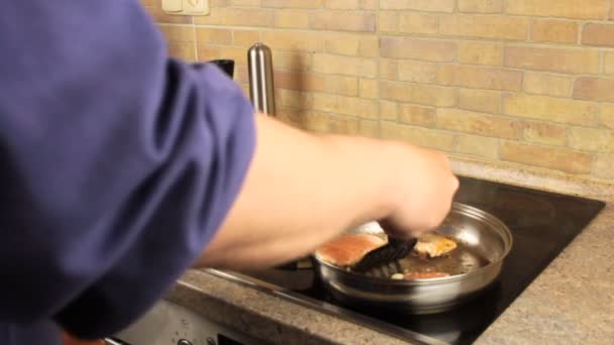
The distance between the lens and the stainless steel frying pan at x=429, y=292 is 1.37 m.
